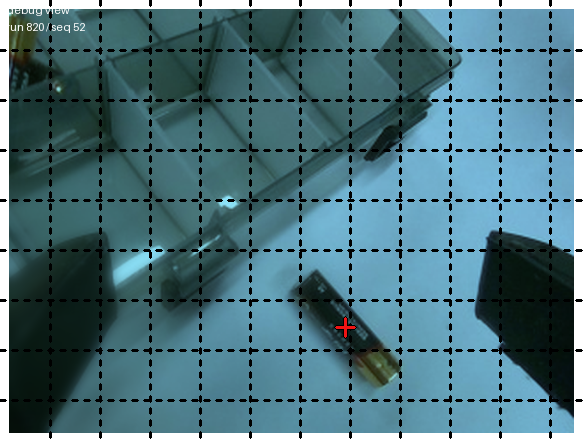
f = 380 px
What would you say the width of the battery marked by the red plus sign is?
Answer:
0.013 metres
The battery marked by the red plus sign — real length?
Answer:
0.050 metres
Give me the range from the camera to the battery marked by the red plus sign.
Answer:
0.144 metres
